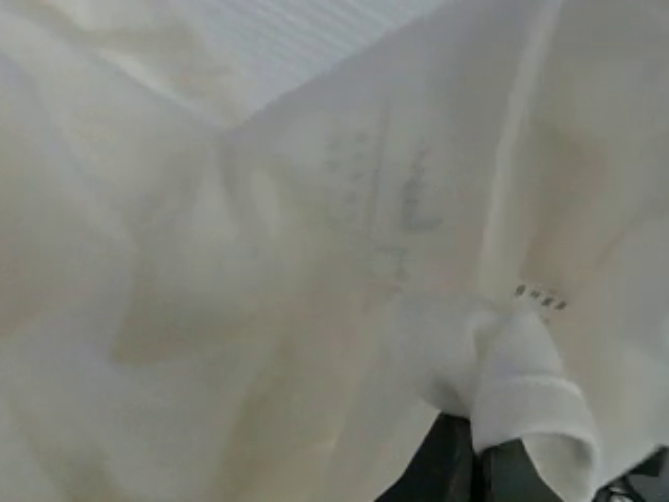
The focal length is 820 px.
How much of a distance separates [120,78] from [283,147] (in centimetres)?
6.3

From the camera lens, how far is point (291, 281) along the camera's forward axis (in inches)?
8.96

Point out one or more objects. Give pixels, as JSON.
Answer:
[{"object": "cloth", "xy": [667, 180]}]

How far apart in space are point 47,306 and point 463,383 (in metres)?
0.125

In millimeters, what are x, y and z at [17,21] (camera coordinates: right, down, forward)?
(-83, -60, 240)

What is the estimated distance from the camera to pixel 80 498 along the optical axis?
21.3 centimetres

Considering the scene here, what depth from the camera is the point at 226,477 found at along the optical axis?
0.228 metres

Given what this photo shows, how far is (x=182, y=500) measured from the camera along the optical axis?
223 millimetres

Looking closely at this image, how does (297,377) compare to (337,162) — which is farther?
(297,377)

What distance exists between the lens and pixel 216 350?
22.9 cm

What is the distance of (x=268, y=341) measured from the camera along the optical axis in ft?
0.759

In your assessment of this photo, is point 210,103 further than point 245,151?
Yes

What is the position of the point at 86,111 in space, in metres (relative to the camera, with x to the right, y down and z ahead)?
(-0.067, -0.038, 0.243)

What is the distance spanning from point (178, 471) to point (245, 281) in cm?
5.4

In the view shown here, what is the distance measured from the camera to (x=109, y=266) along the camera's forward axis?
0.727ft

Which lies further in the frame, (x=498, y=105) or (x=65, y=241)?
(x=65, y=241)

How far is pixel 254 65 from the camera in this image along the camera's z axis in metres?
0.280

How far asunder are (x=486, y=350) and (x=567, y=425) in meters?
0.019
